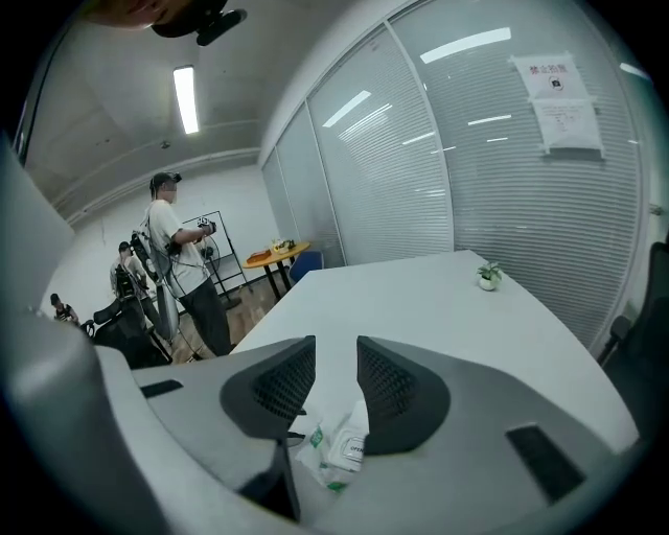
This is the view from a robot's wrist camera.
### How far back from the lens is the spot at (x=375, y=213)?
~132.0 centimeters

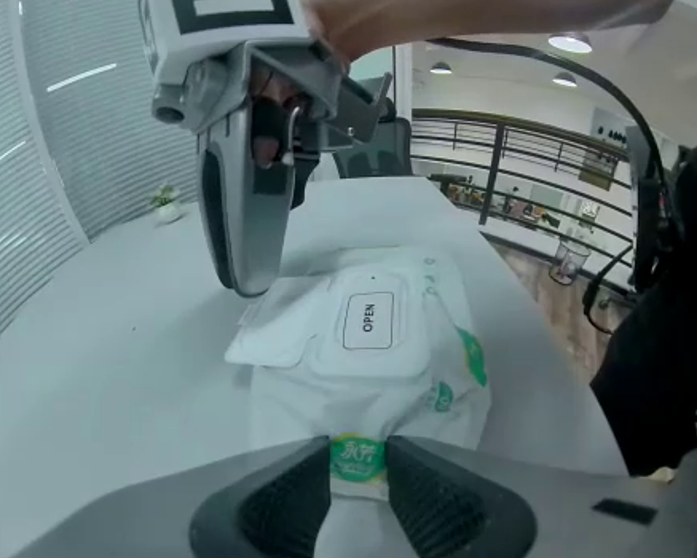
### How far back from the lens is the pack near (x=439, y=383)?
~11.4 centimeters

